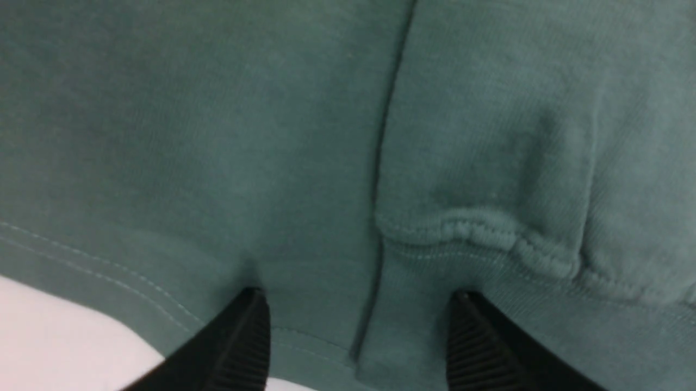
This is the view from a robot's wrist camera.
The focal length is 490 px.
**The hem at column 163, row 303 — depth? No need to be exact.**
12 centimeters.

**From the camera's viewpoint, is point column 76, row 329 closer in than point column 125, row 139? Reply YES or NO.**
NO.

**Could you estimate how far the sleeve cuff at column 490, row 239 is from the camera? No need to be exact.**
9 centimeters.

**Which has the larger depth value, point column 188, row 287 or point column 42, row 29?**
Point column 188, row 287.

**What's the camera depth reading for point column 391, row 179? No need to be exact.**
9 centimeters.

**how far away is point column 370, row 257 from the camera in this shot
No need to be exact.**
11 centimeters.

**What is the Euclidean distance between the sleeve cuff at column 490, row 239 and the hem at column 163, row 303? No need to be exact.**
8 centimeters.

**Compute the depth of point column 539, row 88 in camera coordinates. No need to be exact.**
8 centimeters.

